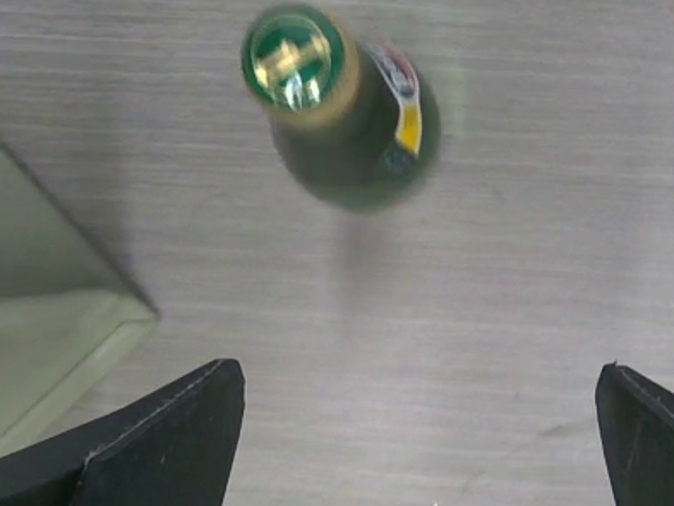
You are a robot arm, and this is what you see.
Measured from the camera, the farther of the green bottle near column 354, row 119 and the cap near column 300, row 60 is the green bottle.
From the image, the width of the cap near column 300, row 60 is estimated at 3.0 cm.
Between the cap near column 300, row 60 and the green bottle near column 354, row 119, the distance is 3.2 cm.
